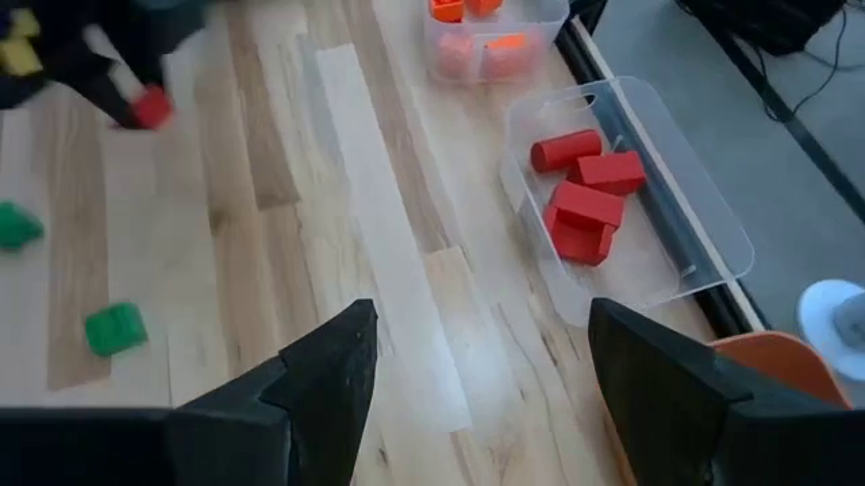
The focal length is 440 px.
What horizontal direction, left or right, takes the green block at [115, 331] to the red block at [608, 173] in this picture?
Right.
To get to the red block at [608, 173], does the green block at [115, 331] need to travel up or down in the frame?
Up.
